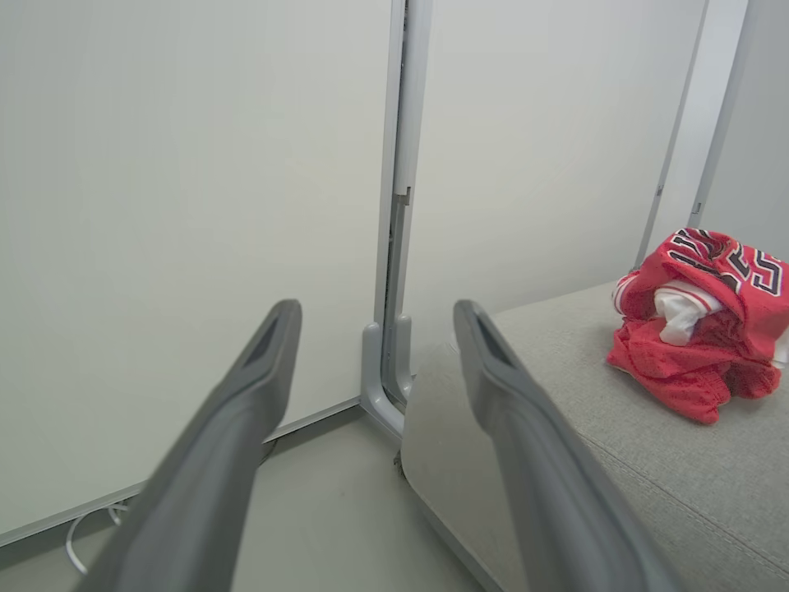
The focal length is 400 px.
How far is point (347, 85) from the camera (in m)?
0.608
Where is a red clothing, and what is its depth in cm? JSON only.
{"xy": [764, 290], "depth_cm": 34.7}
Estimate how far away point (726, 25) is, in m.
1.028
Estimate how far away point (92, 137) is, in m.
0.444
